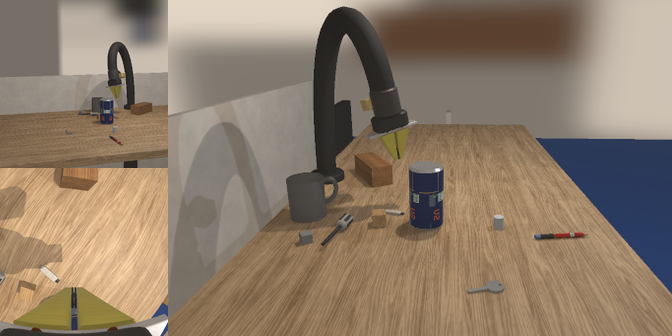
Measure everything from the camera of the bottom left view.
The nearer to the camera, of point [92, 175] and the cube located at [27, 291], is point [92, 175].
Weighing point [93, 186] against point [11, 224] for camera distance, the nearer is point [11, 224].
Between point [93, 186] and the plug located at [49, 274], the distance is 19 cm.
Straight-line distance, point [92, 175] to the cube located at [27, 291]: 22 cm.
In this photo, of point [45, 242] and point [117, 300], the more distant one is point [117, 300].
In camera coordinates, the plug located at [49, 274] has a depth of 21 cm.
